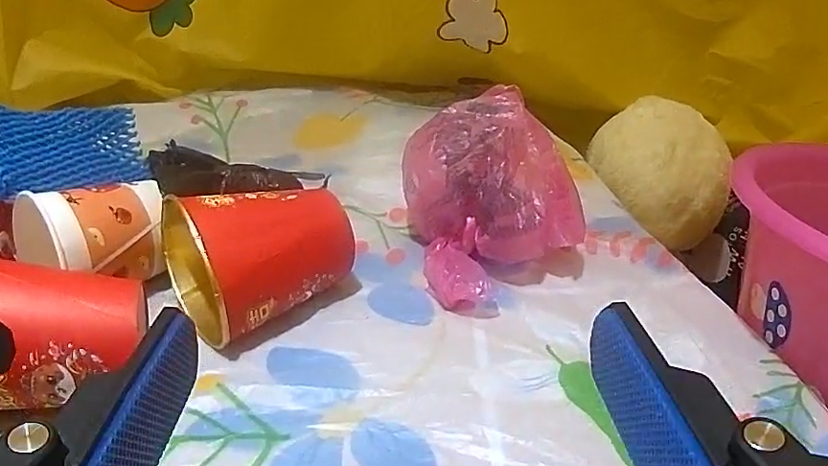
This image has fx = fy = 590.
How much is the width of the red paper cup @ (242, 255)? [centimeters]
Answer:
6.3 cm
Who's farther from the camera here, the pink plastic bag or the red paper cup @ (242, 255)?
Answer:
The pink plastic bag
For my lab report, what is the width of the pink plastic bag? [centimeters]
Answer:
9.6 cm
